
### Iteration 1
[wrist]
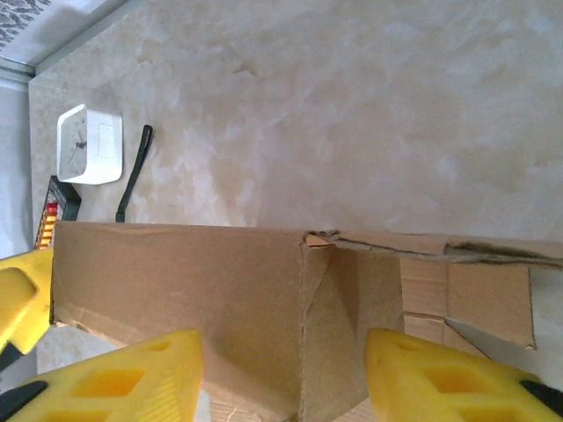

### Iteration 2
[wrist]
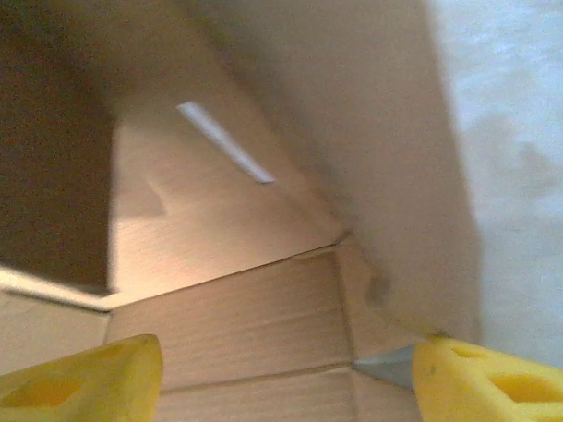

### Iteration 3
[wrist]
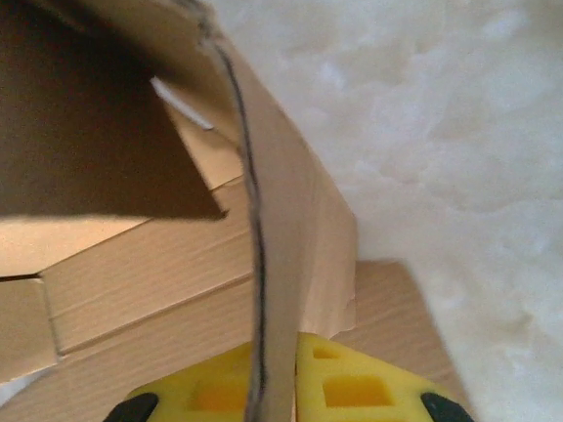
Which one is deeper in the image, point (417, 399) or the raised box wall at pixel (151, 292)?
the raised box wall at pixel (151, 292)

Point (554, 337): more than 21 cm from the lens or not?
no

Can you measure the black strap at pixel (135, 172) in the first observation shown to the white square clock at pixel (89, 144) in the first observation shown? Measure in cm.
about 5.6 cm

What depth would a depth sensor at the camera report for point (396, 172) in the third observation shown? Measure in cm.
about 17.4 cm

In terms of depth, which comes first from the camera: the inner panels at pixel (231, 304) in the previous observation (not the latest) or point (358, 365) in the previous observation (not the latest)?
point (358, 365) in the previous observation (not the latest)

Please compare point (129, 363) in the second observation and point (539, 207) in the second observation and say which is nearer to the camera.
point (129, 363) in the second observation

